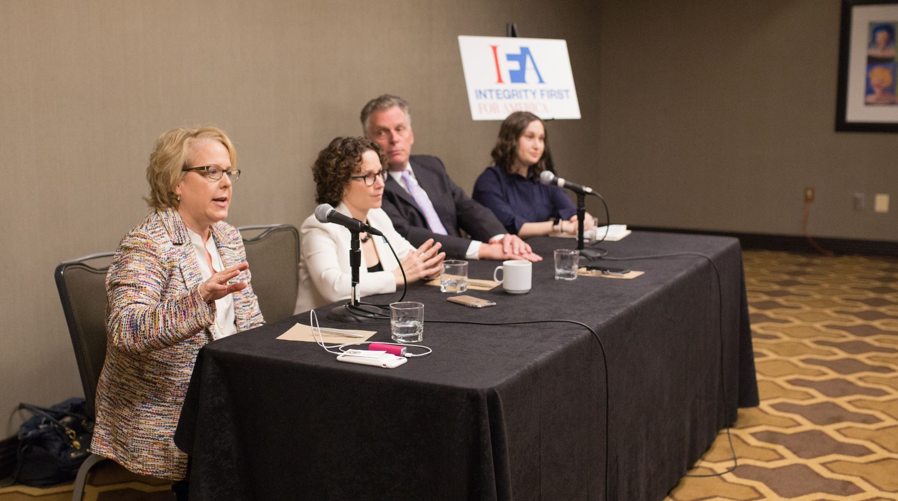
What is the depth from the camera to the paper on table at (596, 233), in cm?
368.0
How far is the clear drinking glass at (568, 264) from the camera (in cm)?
273.6
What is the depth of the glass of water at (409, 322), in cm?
198.2
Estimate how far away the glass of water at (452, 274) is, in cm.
256.4
